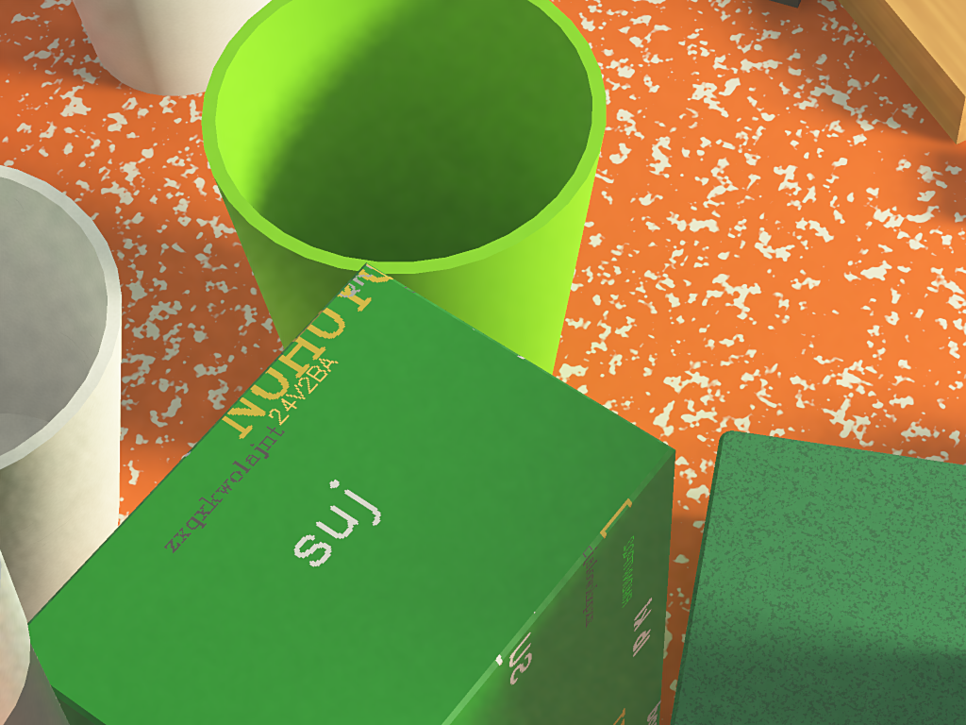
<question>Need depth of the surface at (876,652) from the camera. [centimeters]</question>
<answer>About 54.8 centimeters</answer>
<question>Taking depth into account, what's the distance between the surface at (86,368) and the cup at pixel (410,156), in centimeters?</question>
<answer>About 9.2 centimeters</answer>
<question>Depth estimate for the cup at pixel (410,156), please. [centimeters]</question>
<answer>About 61.8 centimeters</answer>
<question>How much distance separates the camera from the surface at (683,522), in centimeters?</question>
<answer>About 61.4 centimeters</answer>
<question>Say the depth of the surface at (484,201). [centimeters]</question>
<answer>About 62.4 centimeters</answer>
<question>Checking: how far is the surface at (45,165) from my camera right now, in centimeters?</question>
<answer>About 67.9 centimeters</answer>
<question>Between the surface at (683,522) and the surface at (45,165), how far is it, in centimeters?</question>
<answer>About 19.7 centimeters</answer>
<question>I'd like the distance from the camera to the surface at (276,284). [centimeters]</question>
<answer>About 55.6 centimeters</answer>
